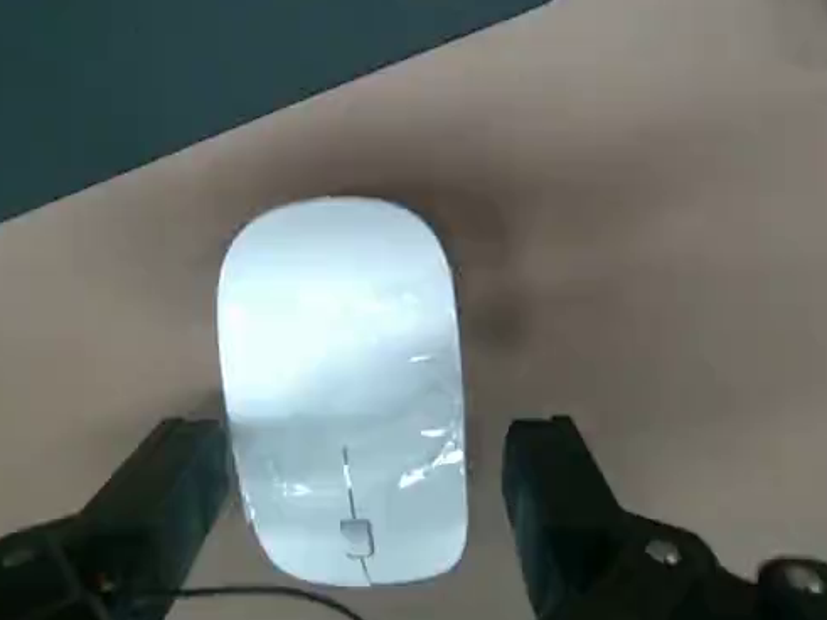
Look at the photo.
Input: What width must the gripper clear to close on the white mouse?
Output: Something like 2.2 inches.
